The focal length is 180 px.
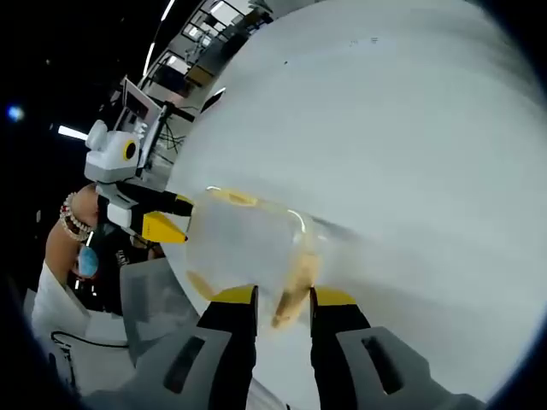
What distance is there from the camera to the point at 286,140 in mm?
252

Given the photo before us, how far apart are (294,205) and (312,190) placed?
0.03 m

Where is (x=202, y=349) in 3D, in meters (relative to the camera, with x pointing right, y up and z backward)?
(-0.027, -0.050, -0.045)

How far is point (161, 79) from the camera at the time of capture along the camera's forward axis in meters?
3.33

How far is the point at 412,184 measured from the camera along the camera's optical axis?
0.14 metres

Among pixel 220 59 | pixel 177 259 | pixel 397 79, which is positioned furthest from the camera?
pixel 220 59

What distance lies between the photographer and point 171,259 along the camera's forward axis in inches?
17.37

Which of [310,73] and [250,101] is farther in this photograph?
[250,101]

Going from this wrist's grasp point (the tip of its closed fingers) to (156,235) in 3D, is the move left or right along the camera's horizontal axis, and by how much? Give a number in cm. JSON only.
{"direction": "left", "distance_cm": 13.6}

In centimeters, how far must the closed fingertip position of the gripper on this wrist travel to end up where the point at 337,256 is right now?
6.1

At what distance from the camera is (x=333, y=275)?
166 mm

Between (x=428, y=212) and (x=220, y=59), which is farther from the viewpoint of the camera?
(x=220, y=59)

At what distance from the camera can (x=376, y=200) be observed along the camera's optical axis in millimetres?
157

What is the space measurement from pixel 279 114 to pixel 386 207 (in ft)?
0.75

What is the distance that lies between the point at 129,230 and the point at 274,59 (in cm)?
49.7

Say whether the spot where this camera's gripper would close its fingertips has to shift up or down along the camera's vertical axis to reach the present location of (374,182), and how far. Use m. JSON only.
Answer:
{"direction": "up", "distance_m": 0.081}

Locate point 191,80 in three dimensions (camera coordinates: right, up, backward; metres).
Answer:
(-2.477, 3.537, -3.649)

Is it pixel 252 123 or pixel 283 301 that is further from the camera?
pixel 252 123

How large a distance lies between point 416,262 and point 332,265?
84 millimetres

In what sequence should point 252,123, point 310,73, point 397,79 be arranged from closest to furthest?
point 397,79
point 310,73
point 252,123

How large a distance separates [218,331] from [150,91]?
607.9cm

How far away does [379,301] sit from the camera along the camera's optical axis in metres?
0.13

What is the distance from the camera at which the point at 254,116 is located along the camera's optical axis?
32.8 cm

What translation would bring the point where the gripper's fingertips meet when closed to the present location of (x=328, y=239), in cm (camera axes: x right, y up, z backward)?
(3.8, 2.3, -5.2)

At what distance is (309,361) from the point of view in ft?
0.49

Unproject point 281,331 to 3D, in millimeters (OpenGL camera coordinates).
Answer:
(1, -150, -183)

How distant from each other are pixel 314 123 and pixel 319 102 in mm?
39
